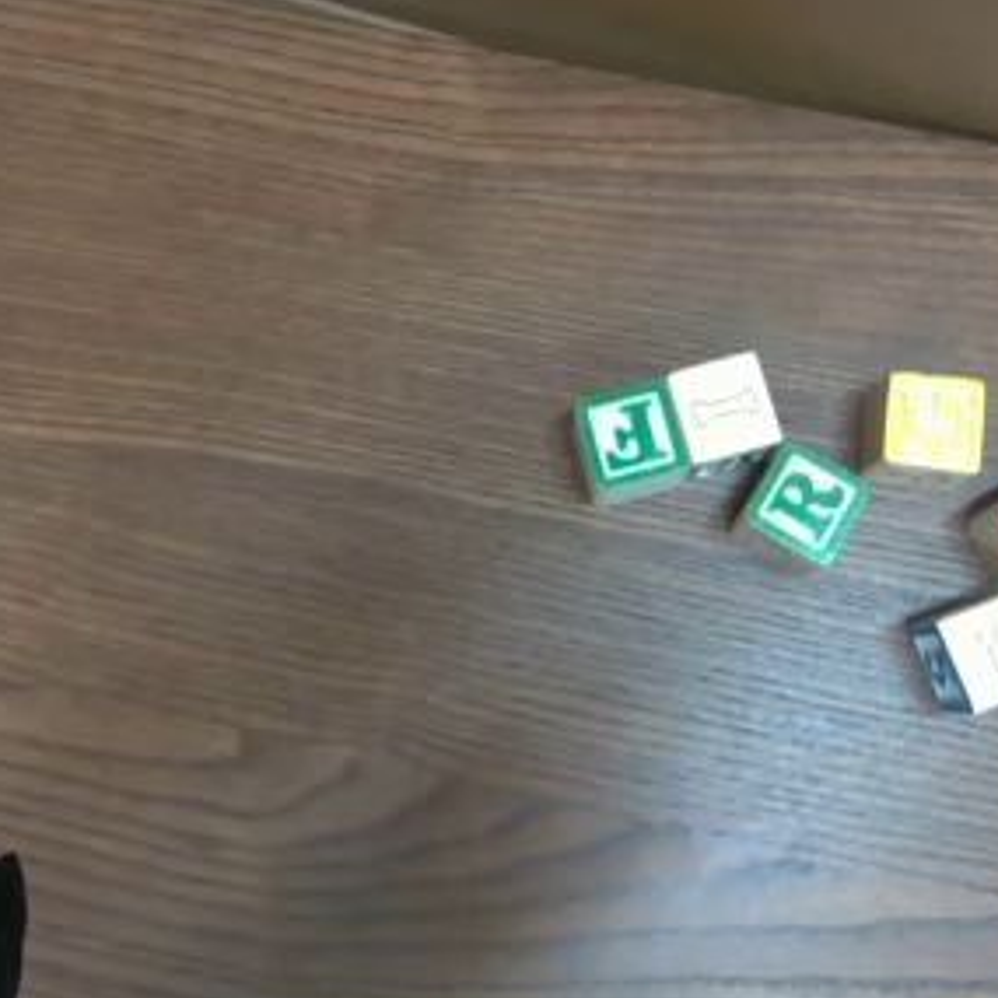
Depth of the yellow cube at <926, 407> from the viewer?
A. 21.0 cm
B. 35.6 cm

B

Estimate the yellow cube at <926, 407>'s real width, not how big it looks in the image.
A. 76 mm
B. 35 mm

B

